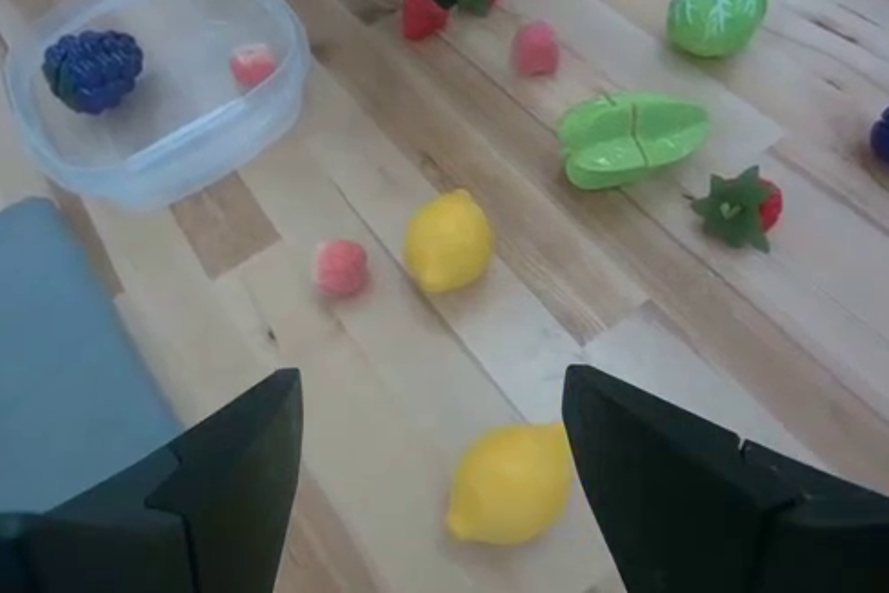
gripper aim correction toward the dark blue berry at pixel <91, 68>: 188 mm left, then 54 mm up
remaining stroke from the fingertips to the yellow lemon at pixel <515, 472>: 92 mm
the green cabbage-like ball at pixel <717, 10> from gripper fingertips: 325 mm
end effector lateral offset to the yellow lemon at pixel <515, 472>: 41 mm right
finger-to-red strawberry at pixel <422, 13> gap: 333 mm
